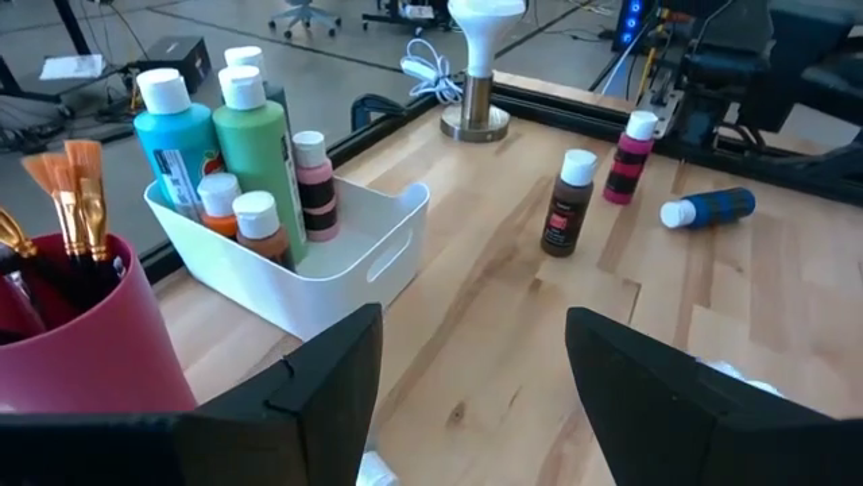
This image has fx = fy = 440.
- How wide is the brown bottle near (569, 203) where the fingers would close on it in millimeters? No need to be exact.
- roughly 32 mm
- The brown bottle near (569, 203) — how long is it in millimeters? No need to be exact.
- roughly 101 mm
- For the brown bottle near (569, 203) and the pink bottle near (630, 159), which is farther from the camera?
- the pink bottle
